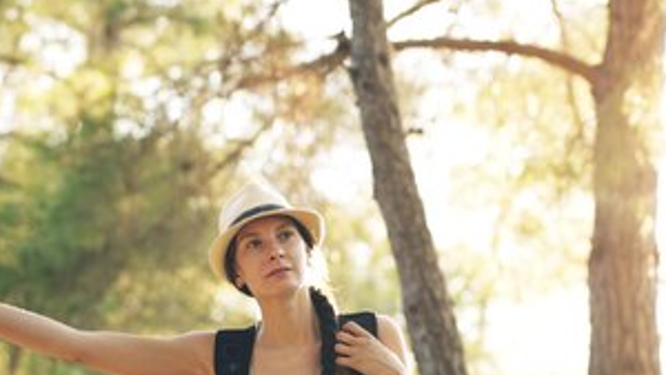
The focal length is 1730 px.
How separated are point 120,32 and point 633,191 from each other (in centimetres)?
1094

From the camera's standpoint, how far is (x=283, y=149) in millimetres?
10155

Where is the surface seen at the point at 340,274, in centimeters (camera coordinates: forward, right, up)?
(1081, 5, -54)

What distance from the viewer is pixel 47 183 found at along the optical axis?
1624 centimetres

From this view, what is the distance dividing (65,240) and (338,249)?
3.22 metres

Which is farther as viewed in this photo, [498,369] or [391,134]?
[498,369]

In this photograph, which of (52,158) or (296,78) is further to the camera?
(52,158)

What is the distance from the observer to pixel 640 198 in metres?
9.99

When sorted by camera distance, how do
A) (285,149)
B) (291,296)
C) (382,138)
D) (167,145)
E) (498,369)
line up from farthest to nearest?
1. (498,369)
2. (167,145)
3. (285,149)
4. (382,138)
5. (291,296)

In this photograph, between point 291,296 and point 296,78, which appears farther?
point 296,78

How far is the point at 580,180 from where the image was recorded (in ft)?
36.8

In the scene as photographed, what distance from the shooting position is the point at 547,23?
1125 cm

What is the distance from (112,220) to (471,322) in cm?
1231

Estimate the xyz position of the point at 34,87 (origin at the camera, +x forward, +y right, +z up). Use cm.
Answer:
(2051, -352, 118)

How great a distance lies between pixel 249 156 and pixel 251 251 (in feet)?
22.6

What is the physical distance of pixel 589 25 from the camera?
11.7 metres

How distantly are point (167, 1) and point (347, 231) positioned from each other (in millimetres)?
7544

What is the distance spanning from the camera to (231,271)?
15.0ft

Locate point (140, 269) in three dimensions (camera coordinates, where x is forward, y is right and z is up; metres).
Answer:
(13.93, -1.54, -0.66)

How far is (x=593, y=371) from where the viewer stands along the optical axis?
391 inches

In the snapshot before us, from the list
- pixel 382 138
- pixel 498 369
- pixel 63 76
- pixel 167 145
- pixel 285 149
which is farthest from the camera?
pixel 498 369

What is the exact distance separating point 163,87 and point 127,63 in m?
7.92

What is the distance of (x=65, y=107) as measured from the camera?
783 inches
